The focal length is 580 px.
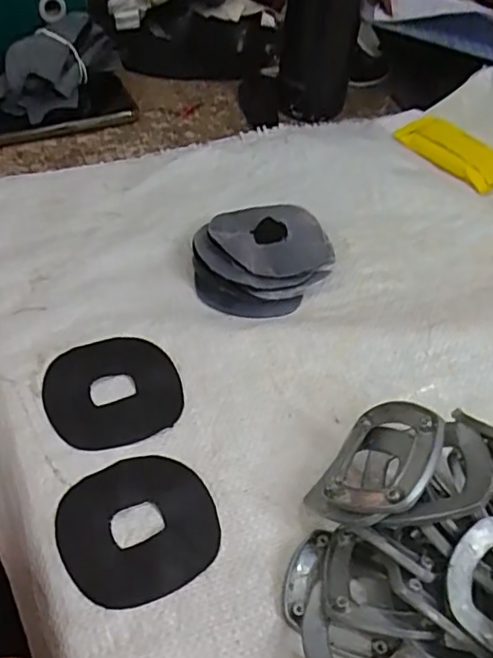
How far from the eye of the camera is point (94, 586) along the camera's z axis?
0.27m

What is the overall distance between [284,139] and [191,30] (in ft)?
0.73

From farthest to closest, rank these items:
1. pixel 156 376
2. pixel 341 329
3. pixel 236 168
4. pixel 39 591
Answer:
pixel 236 168 > pixel 341 329 > pixel 156 376 > pixel 39 591

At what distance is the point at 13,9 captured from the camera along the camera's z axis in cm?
59.1

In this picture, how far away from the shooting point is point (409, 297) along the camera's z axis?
426 mm

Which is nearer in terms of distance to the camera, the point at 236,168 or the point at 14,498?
the point at 14,498

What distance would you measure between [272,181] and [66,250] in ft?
0.61

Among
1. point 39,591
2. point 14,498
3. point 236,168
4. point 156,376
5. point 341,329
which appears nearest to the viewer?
point 39,591

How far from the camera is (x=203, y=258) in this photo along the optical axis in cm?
40.7

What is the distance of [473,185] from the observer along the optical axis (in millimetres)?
527

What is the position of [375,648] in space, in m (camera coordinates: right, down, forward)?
(0.061, 0.150, 0.263)

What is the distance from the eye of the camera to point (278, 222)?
0.44 metres

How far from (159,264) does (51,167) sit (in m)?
0.15

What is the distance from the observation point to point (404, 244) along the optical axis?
471 mm

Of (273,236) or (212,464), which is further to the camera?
(273,236)

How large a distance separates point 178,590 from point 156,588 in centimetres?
1.1

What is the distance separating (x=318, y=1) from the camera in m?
0.54

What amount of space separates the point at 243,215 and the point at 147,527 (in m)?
0.24

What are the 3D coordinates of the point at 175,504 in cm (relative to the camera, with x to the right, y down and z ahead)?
(-3.8, 9.5, 30.3)

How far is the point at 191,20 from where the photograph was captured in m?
0.68

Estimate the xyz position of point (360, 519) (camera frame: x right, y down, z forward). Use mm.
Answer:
(53, 89, 268)

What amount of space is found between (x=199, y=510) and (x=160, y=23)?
562mm
